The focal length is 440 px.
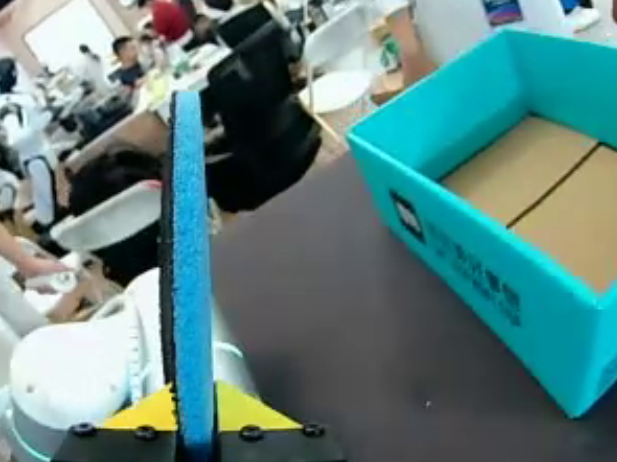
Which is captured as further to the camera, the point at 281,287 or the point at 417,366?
the point at 281,287

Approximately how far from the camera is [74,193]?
1.260m

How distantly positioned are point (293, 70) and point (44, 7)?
242.01 inches

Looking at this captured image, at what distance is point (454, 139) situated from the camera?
571 mm

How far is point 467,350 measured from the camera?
38.7 centimetres

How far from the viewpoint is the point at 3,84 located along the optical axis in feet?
7.635

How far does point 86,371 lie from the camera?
0.315m

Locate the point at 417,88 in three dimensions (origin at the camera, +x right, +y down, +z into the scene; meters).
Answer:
(0.142, -0.173, 0.520)

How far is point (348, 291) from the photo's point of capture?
51.7cm

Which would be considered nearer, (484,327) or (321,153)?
(484,327)

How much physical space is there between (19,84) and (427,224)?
302.1 cm

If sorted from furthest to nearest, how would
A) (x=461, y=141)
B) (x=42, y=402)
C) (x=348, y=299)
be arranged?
(x=461, y=141) > (x=348, y=299) > (x=42, y=402)

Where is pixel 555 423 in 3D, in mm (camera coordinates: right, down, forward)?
(208, 149, 291)

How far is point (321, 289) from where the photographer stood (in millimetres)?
540

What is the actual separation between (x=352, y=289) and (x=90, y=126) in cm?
250.1

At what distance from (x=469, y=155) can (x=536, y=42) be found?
0.614 ft

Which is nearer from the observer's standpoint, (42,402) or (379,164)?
(42,402)

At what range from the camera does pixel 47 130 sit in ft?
8.007

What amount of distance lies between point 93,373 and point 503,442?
34.1cm

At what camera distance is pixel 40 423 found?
0.278 metres

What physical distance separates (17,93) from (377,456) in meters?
3.038

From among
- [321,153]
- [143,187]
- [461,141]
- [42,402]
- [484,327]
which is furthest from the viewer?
[321,153]

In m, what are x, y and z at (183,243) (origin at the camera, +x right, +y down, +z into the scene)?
(-0.029, 0.003, 0.098)
